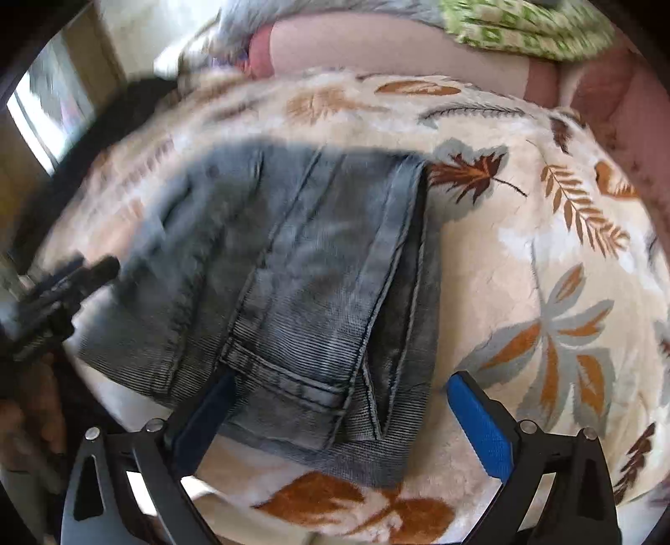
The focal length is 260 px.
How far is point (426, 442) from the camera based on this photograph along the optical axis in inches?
4.32

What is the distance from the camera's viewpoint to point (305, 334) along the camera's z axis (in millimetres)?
112

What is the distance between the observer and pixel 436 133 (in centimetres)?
23.0

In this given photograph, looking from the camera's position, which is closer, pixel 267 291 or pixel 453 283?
pixel 267 291

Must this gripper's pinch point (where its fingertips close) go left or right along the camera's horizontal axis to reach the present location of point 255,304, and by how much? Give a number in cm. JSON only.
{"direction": "left", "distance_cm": 4.1}

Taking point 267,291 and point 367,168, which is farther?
point 367,168

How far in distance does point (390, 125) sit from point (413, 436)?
0.29m

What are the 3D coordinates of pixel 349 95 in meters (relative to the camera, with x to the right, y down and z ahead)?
(0.015, -0.290, 0.296)

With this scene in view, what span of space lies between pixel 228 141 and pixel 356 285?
0.29 m

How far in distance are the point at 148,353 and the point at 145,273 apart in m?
0.05

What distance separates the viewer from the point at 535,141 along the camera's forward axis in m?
0.20

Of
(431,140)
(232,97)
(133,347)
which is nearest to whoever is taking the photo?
(133,347)

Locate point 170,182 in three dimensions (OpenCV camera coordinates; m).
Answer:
(-0.211, -0.140, 0.250)

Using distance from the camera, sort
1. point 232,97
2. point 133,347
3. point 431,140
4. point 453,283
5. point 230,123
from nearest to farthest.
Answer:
point 133,347 → point 453,283 → point 431,140 → point 230,123 → point 232,97

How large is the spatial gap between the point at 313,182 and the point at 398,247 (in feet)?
0.22

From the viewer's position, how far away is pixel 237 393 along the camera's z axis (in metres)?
0.10

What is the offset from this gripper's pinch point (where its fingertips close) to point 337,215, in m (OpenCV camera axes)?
(-0.002, -0.079, 0.007)

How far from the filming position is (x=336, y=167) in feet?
0.50

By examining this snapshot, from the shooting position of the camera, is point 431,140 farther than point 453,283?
Yes

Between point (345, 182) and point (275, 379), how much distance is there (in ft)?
0.38

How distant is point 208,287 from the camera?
0.395 feet

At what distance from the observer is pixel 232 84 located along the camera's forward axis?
0.45 m

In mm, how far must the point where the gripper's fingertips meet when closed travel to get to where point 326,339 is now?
26

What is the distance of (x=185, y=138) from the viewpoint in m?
0.31

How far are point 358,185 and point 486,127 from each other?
23.6 cm

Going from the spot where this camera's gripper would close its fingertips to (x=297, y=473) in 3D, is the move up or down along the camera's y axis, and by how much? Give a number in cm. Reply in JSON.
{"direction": "down", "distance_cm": 5.8}

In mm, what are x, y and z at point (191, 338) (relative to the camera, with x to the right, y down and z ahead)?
(-71, 21, 108)
